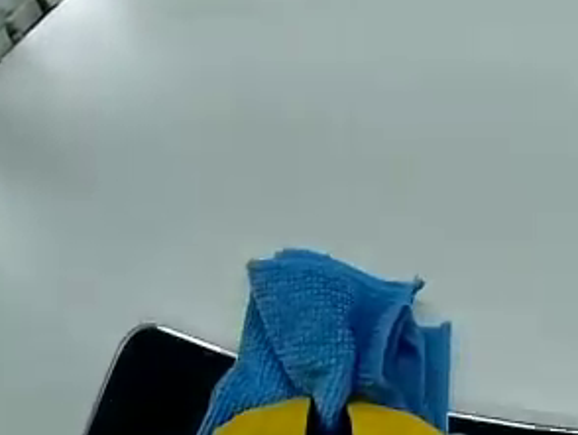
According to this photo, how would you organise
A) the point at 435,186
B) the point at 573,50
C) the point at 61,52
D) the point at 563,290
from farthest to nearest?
the point at 61,52
the point at 573,50
the point at 435,186
the point at 563,290

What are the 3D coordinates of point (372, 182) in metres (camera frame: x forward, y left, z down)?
(0.186, -0.038, -0.016)

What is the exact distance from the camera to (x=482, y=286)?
14.4 cm

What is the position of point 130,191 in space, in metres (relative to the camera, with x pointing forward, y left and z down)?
(0.233, 0.094, -0.015)

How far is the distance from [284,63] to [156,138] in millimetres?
97

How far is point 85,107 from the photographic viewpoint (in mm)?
320

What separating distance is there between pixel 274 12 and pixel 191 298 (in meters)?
0.244

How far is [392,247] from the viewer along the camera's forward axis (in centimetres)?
16.5

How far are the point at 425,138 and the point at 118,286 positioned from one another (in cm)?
16.9

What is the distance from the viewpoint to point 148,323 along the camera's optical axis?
0.176 meters

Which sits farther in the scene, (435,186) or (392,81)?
(392,81)

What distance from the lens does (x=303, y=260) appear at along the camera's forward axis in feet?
0.417

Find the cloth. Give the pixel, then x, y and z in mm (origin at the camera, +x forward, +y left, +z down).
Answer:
(331, 331), at (112, -12, 32)

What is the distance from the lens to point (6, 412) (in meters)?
0.172

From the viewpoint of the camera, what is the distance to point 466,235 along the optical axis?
0.157 meters

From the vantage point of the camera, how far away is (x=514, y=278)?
141 mm

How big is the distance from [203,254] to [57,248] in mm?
109

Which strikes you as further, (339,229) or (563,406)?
(339,229)
